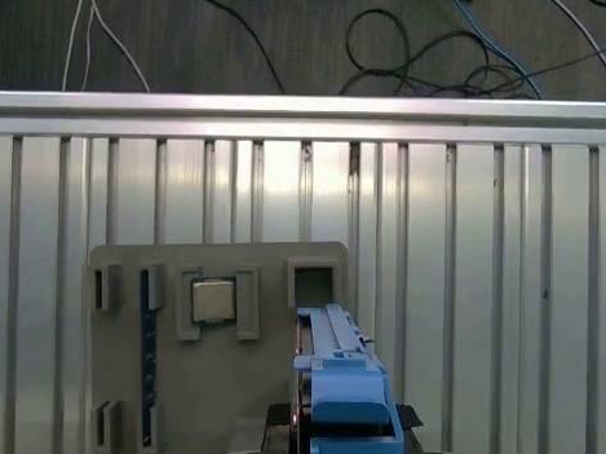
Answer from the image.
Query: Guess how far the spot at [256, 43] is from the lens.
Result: It's roughly 127.1 centimeters from the lens.
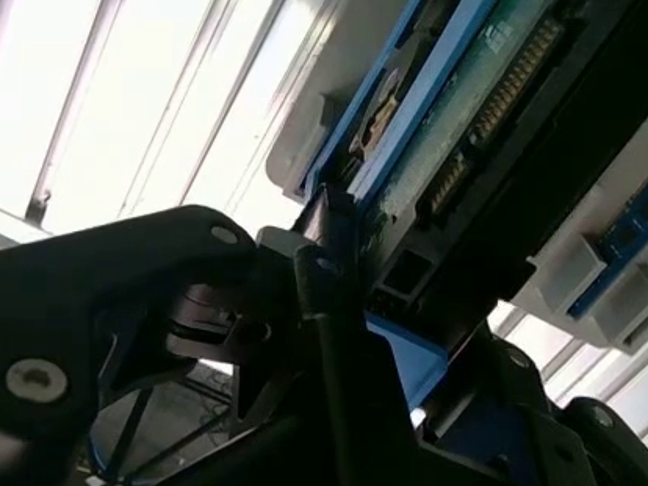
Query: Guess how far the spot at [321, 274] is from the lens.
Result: It's roughly 11.4 centimeters from the lens.
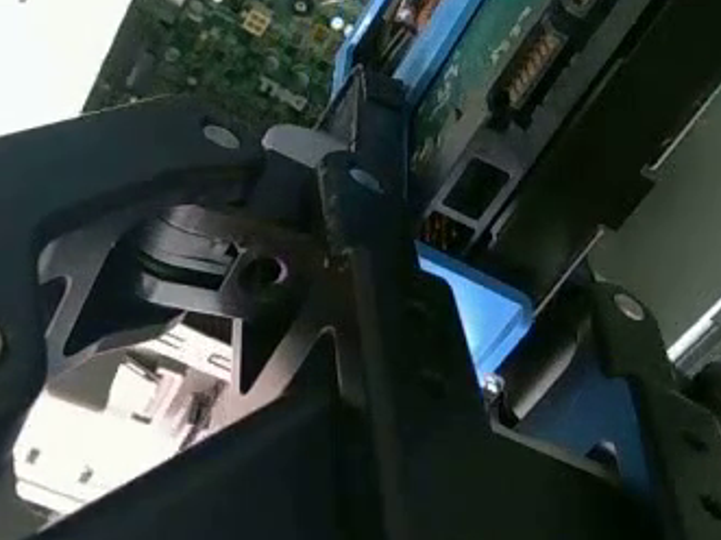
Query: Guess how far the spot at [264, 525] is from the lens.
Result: It's roughly 7.0 centimeters from the lens.
